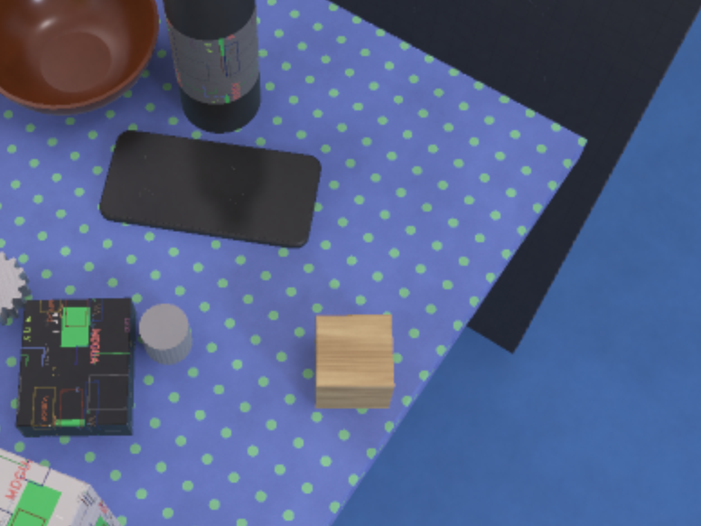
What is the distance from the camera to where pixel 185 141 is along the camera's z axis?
2.617 ft

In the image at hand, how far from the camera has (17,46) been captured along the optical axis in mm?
823

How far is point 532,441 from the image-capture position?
5.469 feet

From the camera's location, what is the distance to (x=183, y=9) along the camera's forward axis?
684mm

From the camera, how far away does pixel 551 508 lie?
64.06 inches

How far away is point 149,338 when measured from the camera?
0.711m
